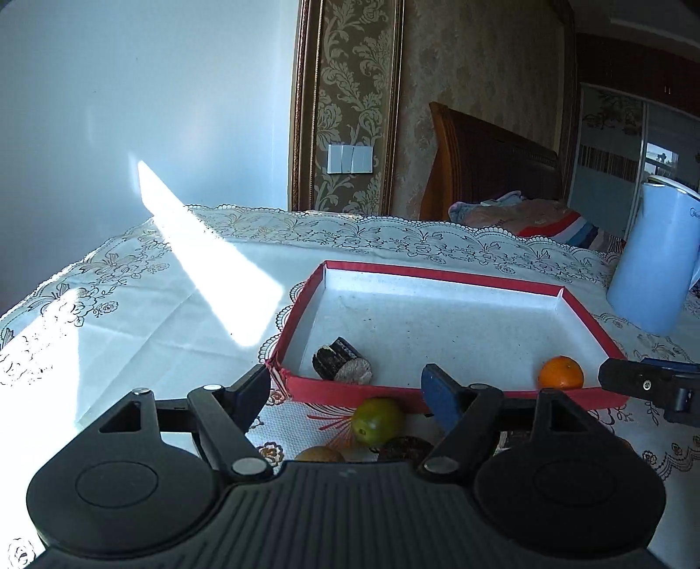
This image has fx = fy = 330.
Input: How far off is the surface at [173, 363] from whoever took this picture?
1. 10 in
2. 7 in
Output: 1
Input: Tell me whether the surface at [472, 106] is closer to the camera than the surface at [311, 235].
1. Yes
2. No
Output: 2
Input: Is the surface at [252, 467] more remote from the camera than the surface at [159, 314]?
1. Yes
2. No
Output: 2
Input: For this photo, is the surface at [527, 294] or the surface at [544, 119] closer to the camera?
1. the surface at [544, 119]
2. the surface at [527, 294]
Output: 2
